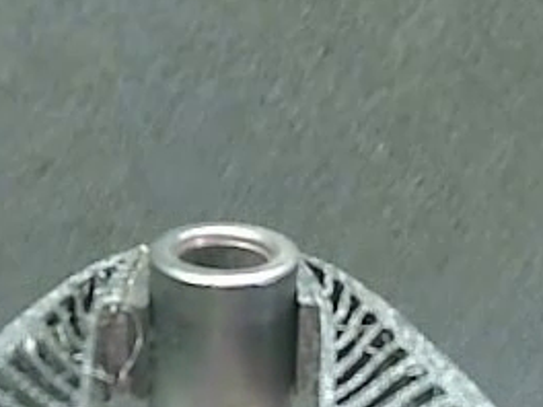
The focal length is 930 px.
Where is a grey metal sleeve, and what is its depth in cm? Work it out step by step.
Location: (221, 383)
Edges: (148, 375), (296, 382)
Size in pixels = √((296 - 148)² + (382 - 375)²) = 148 px
Physical size ≈ 2.0 cm
Distance from the camera = focal length × physical size / size in pixels = 930 × 2.0 / 148 = 12.6 cm
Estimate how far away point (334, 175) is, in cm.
30.7
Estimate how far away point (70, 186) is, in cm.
26.2
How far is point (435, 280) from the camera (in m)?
0.31
